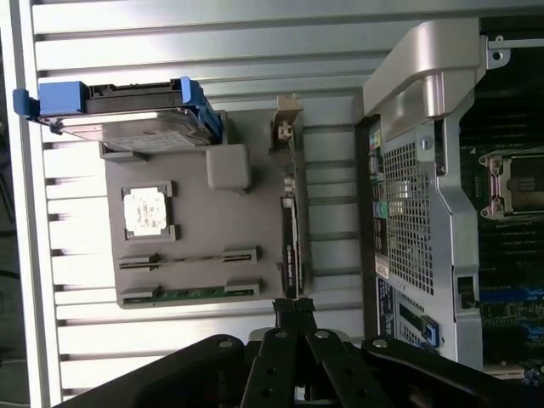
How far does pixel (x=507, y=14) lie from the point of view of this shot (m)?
0.361 m
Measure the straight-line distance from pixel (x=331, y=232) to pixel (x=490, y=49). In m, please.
0.219 m
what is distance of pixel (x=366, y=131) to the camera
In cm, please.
34.9 cm
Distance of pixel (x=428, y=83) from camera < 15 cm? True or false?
false
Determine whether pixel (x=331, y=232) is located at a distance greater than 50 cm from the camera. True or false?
false
